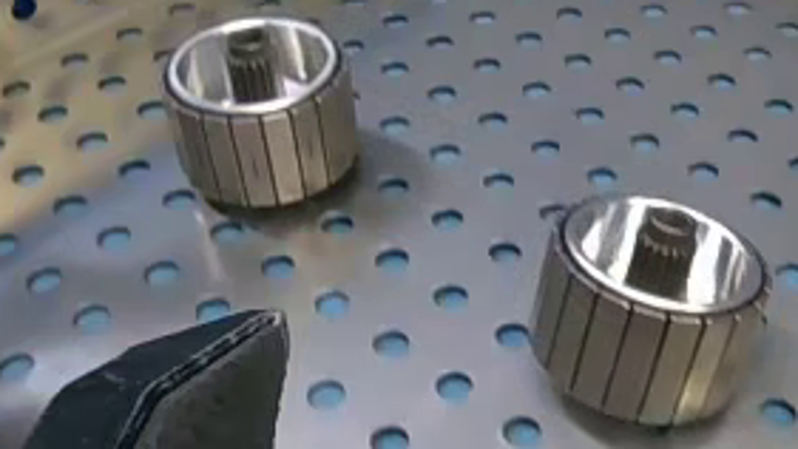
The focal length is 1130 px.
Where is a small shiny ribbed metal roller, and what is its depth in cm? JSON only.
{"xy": [259, 98], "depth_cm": 21.6}
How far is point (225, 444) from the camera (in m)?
0.083
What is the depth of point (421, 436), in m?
0.181
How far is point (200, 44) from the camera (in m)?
0.222
